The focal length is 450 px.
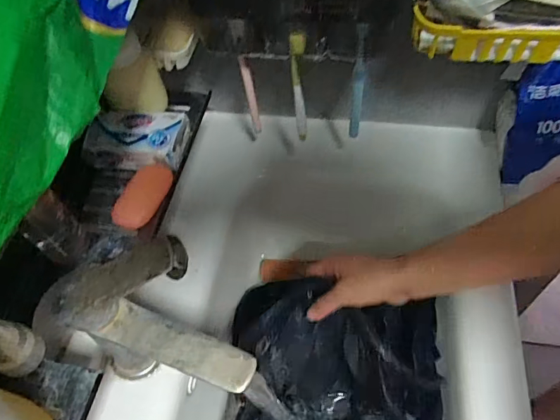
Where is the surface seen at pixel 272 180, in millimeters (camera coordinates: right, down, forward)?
(-10, -44, 679)

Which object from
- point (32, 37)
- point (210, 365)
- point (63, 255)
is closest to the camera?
point (32, 37)

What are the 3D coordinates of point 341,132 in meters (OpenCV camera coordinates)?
(0.096, -0.120, 0.696)

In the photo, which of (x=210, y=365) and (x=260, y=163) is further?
(x=260, y=163)

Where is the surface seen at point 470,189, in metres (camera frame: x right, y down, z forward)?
(0.287, -0.030, 0.672)

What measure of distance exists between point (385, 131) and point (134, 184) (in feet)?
1.284

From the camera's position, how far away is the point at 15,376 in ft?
1.213

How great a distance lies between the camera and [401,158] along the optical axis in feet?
2.244

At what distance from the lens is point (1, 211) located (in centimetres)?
19.5

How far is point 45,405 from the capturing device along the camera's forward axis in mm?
361

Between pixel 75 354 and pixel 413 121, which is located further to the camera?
pixel 413 121

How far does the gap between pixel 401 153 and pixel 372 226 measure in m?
0.119

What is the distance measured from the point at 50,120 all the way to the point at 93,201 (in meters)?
0.259

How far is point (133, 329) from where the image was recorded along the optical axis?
0.397 meters

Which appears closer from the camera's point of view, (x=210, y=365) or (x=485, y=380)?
(x=210, y=365)

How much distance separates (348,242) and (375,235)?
4.4cm

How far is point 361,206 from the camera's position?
27.22 inches

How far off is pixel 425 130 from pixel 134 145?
433 mm

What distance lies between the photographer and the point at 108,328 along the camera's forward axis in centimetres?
39.9

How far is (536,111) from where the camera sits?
55.5cm

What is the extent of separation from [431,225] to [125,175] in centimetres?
44.7

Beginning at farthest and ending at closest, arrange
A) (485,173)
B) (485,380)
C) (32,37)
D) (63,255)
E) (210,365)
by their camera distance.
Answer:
1. (485,173)
2. (485,380)
3. (63,255)
4. (210,365)
5. (32,37)

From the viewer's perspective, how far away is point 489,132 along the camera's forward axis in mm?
663
